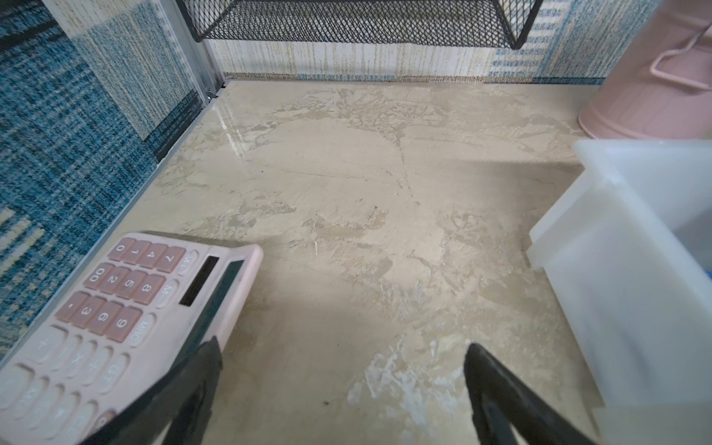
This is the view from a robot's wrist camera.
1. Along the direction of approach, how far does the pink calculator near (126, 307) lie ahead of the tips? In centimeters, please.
5.7cm
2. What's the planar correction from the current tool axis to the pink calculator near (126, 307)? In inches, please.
left: 5.3in and down: 1.3in
